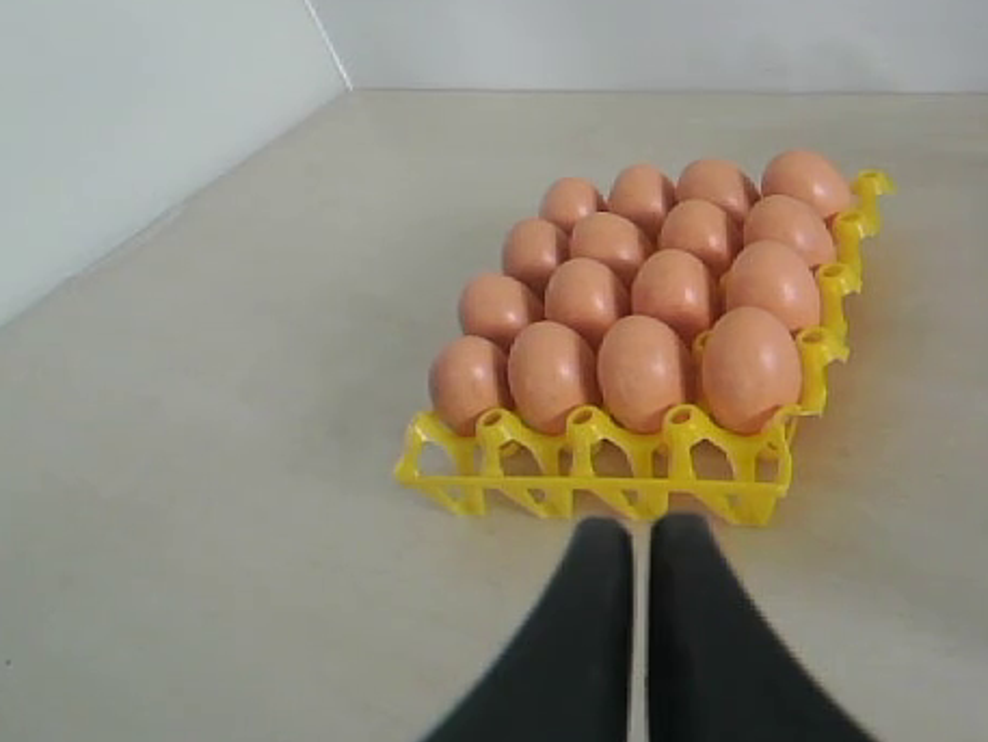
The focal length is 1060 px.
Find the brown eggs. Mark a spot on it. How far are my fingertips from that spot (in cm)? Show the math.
Where the fingertips would meet: pixel (642, 588), depth: about 12.0 cm
Brown eggs: pixel (746, 366), depth: about 45.0 cm
Ahead = object depth - fingertip depth = 45.0 - 12.0 = 33.0 cm
Right of the fingertips: about 4.3 cm
Down from the fingertips: about -0.6 cm
Total distance = sqrt(ahead^2 + right^2 + down^2) = sqrt(33.0^2 + 4.3^2 + (-0.6)^2) = 33.3 cm
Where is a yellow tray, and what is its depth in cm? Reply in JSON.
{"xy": [608, 477], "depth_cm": 46.3}
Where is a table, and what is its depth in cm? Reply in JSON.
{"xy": [219, 548], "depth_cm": 55.5}
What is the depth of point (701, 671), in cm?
8.4
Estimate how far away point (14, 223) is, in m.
0.880
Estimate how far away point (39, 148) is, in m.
0.883
